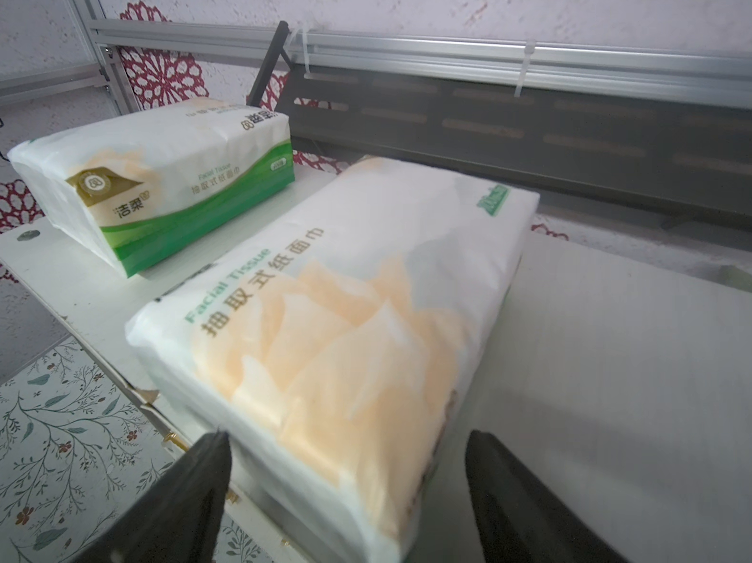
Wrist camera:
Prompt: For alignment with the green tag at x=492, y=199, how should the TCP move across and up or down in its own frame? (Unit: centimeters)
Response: The in-plane displacement from the gripper axis to the green tag at x=492, y=199 amounts to 6.2 cm to the right and 5.2 cm up.

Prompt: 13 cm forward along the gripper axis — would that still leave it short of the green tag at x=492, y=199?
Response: No.

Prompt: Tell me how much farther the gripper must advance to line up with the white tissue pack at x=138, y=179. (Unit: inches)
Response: Around 3.9 in forward.

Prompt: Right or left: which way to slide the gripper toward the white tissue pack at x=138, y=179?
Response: It's left for the white tissue pack at x=138, y=179.

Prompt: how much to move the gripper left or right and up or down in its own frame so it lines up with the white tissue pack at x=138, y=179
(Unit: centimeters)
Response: The gripper should go 10.6 cm to the left and 5.4 cm up.

